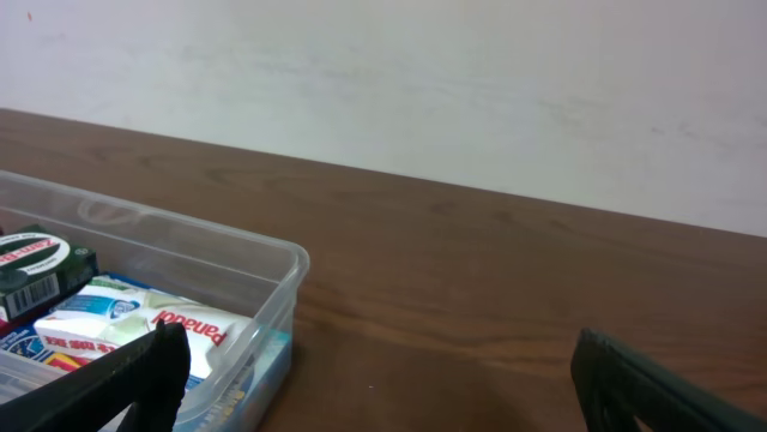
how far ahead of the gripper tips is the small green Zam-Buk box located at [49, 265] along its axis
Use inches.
6
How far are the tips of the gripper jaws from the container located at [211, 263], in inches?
9
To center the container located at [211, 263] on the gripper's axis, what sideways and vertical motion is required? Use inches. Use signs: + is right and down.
-5, 3
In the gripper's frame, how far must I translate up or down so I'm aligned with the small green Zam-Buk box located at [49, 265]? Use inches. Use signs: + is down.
3
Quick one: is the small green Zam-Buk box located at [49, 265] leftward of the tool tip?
yes
